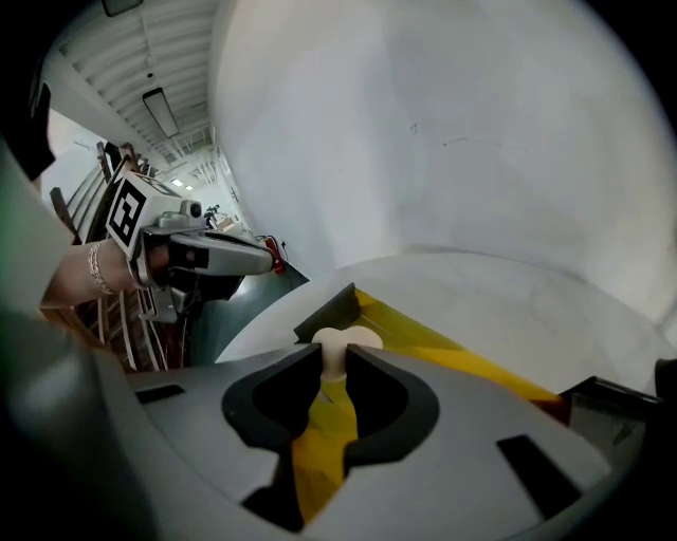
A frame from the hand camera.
Query: Which has the larger depth value, the sponge @ (x=341, y=341) or point (x=267, y=235)?
Result: Point (x=267, y=235) is further.
Query: If you stretched a string from the sponge @ (x=341, y=341) straight to point (x=296, y=349), how long would it be?
Result: They're about 0.031 metres apart.
Query: Depth check: is point (x=334, y=302) in front of point (x=446, y=172) from the camera's point of view? Yes or no?
Result: Yes
Query: Can you tell me whether point (x=412, y=262) or point (x=333, y=122) is closer to the camera?
Result: That's point (x=412, y=262).
Query: Along the optical axis, what's the offset from point (x=296, y=349) to point (x=365, y=157)?
Result: Point (x=365, y=157) sits 0.269 metres further back.
